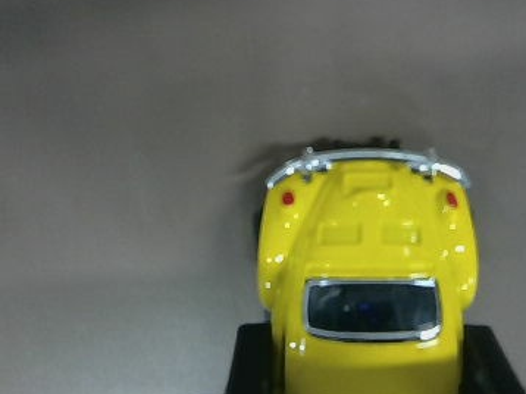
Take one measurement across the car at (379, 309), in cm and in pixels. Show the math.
Real size ≈ 4.1 cm
Edges: (268, 309), (465, 309)
Size in pixels = 465 - 268 = 197 px
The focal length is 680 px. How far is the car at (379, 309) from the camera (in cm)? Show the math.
Distance from the camera = focal length · real size / size in pixels = 680 · 4.1 / 197 = 14.2 cm
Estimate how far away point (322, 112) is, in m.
0.147
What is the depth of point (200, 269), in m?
0.165
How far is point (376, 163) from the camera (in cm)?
14.6
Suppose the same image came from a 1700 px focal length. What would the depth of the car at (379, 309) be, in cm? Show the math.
Distance from the camera = focal length · real size / size in pixels = 1700 · 4.1 / 197 = 35.4 cm
